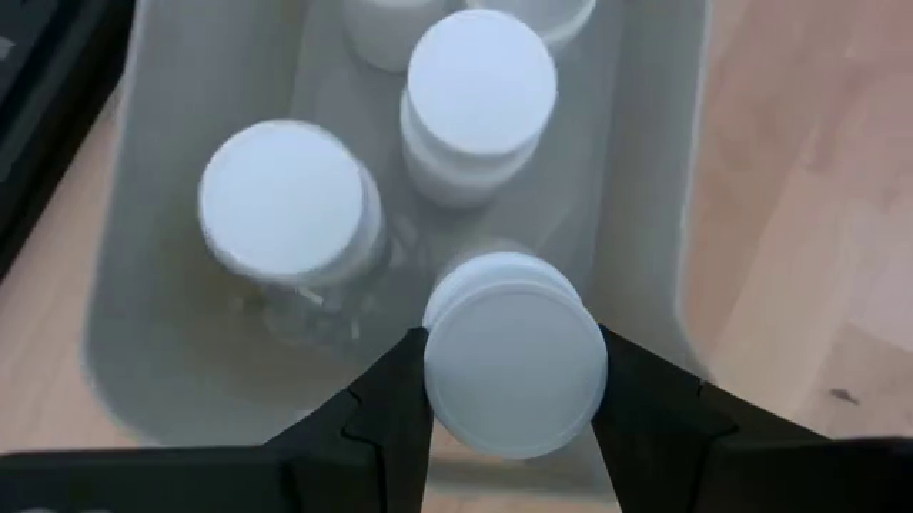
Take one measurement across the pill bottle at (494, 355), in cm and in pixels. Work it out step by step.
Actual size ≈ 3.5 cm
Edges: (424, 355), (607, 355)
Apparent size = 607 − 424 = 183 px
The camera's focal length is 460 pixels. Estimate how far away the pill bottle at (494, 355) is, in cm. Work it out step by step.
Distance from the camera = focal length × actual size ÷ apparent size = 460 × 3.5 ÷ 183 = 8.8 cm
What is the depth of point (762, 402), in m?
0.179
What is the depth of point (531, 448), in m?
0.086
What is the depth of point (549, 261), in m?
0.172
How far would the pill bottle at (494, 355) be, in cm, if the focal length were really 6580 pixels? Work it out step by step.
Distance from the camera = focal length × actual size ÷ apparent size = 6580 × 3.5 ÷ 183 = 125.8 cm
